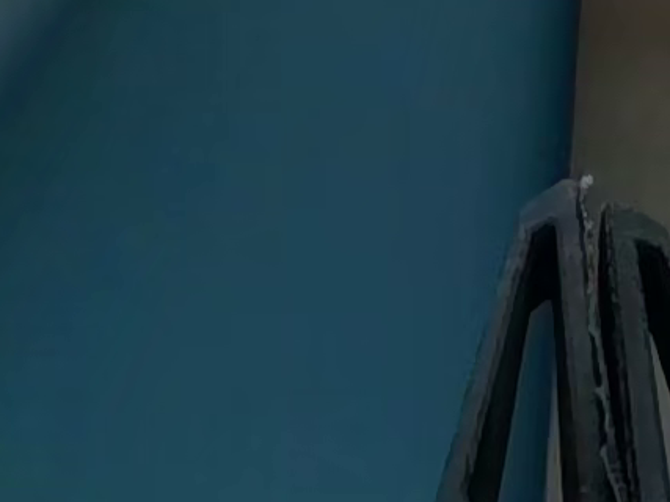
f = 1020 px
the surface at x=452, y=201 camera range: 76.8 cm
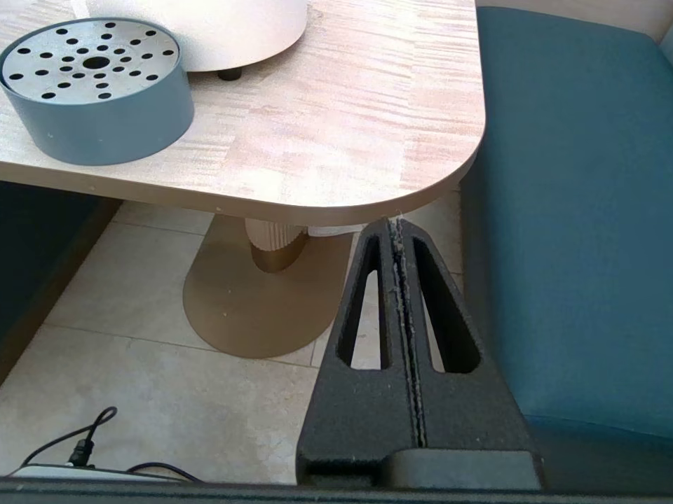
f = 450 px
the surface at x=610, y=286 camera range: 59.7 cm
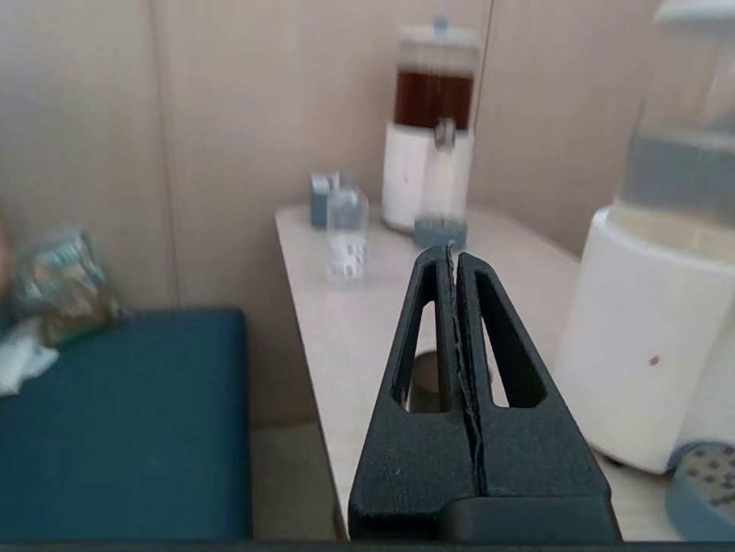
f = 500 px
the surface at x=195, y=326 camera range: 131.9 cm
